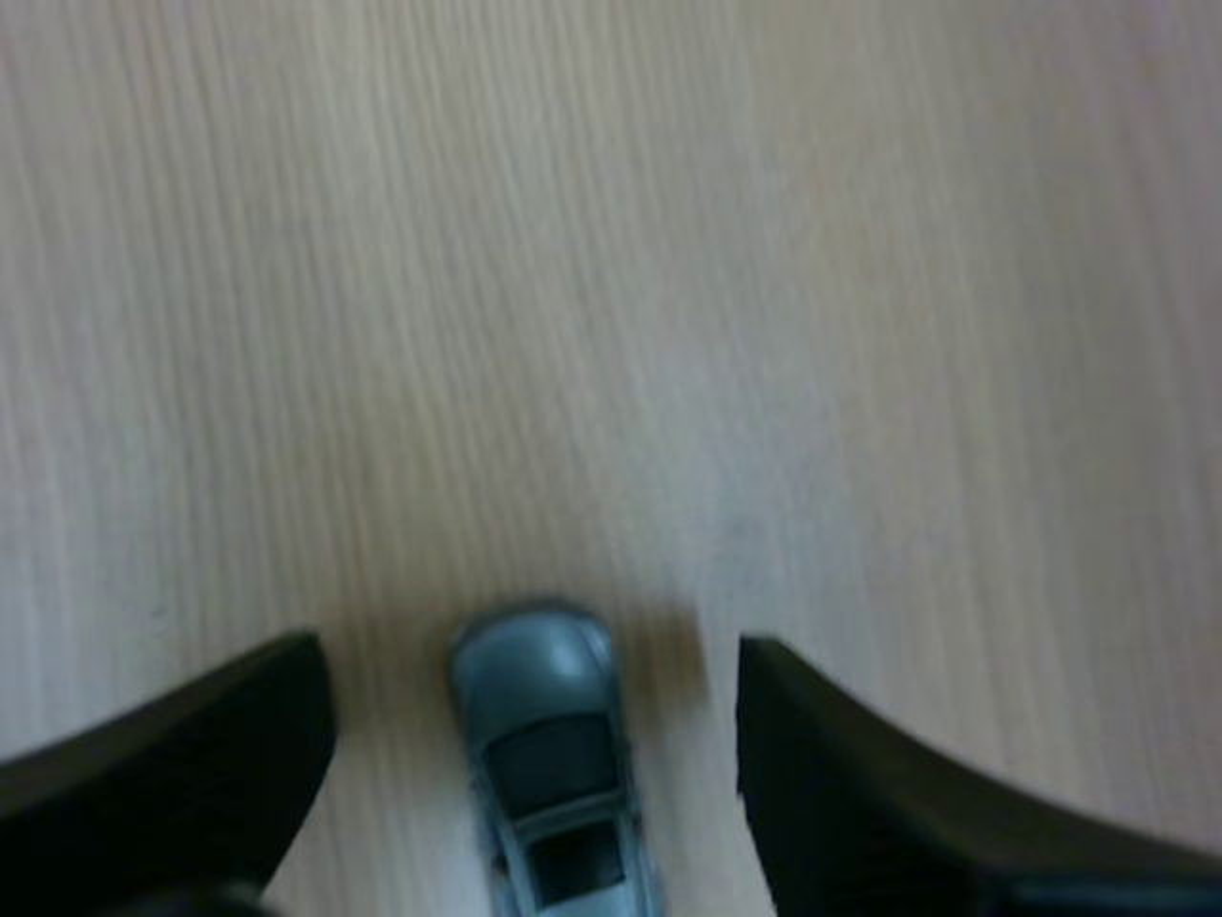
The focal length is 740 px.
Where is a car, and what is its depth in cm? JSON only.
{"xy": [545, 747], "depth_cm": 10.8}
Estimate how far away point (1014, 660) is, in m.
0.145
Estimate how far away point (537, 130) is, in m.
0.131
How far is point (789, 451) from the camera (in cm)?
13.8
